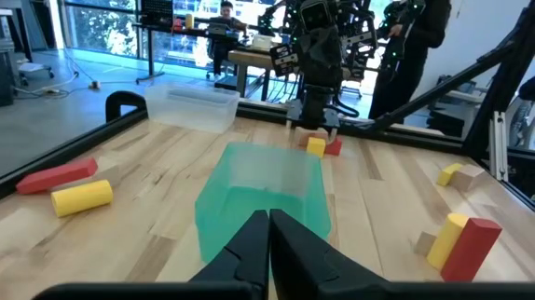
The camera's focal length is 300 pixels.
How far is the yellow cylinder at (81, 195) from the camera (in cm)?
33.6
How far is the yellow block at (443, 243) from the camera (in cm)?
33.1
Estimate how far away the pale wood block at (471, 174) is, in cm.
53.4
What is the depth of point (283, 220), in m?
0.094
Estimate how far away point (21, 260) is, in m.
0.281
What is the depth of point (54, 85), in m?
3.785
